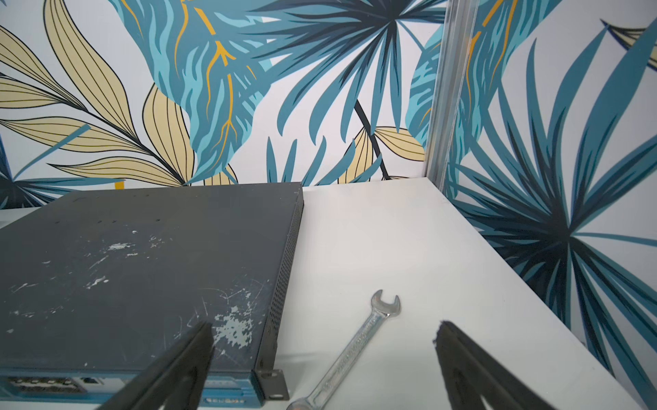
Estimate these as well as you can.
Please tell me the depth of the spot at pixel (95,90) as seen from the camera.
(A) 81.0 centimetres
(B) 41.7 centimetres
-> B
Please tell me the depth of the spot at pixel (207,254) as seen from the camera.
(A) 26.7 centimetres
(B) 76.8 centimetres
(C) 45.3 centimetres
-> A
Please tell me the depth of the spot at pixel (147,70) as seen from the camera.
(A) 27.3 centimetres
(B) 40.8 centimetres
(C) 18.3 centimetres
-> B
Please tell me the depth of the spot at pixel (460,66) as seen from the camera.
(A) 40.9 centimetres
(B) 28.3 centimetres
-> A
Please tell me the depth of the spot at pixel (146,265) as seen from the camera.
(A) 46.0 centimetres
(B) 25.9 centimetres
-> B
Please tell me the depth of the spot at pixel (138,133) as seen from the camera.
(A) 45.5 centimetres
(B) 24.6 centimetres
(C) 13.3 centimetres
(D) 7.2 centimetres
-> A
